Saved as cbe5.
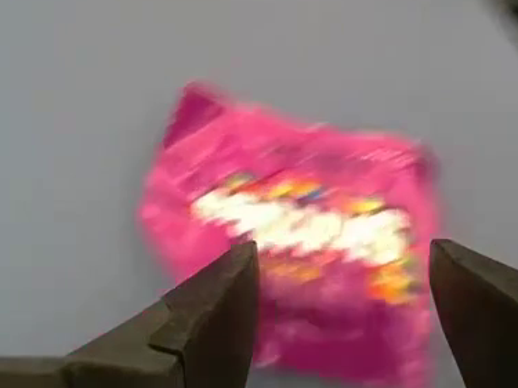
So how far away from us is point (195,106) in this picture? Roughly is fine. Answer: 14 centimeters
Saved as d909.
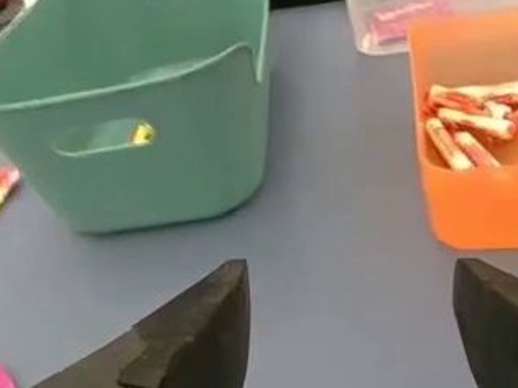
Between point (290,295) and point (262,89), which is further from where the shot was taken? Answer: Point (262,89)
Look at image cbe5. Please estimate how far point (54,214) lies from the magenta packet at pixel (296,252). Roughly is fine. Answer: 7 centimeters
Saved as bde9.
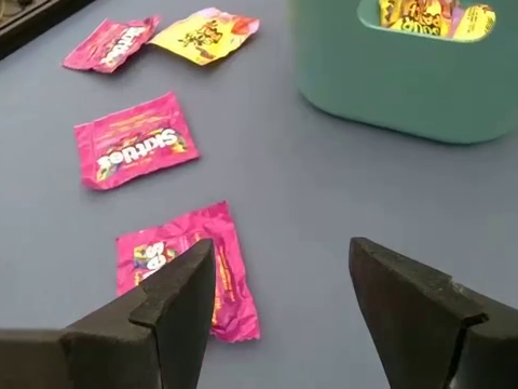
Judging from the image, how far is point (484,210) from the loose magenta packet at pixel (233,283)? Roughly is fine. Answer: 15 centimeters
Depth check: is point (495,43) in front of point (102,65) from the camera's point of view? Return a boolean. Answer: True
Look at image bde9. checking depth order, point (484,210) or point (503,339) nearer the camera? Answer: Point (503,339)
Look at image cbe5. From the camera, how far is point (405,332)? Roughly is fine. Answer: 11 centimeters
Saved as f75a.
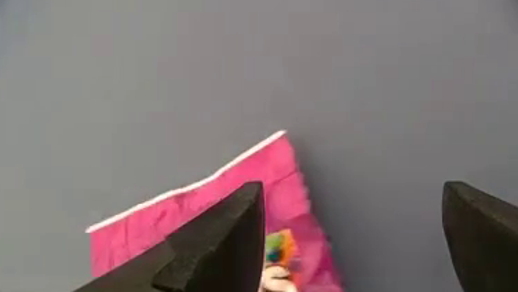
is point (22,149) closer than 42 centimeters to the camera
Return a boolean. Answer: True
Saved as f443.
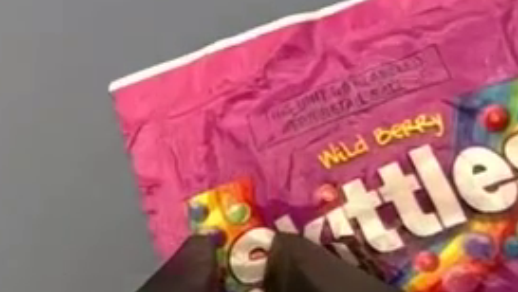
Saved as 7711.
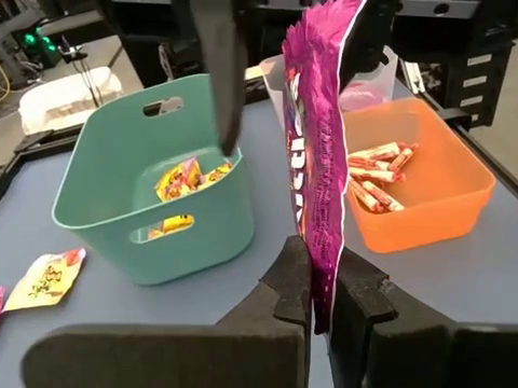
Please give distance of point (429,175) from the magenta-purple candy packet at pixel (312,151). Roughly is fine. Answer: 37 centimeters
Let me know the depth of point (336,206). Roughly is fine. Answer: 8 centimeters
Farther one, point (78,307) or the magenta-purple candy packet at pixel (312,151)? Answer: Point (78,307)
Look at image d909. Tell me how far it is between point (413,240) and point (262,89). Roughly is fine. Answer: 14 centimeters
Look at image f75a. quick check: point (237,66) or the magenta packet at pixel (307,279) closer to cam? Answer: The magenta packet at pixel (307,279)
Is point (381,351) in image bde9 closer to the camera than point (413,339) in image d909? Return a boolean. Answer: True
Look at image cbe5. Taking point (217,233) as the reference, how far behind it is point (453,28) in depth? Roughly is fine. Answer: 5 centimeters
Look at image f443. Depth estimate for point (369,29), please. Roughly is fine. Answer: 11 centimeters
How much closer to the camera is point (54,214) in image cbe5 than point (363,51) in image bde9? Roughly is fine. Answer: 7 centimeters
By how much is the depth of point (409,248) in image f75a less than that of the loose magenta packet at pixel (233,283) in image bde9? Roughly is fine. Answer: 7 centimeters
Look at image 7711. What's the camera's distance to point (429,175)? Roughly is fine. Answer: 41 centimeters
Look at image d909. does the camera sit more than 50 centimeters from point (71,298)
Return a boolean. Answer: False
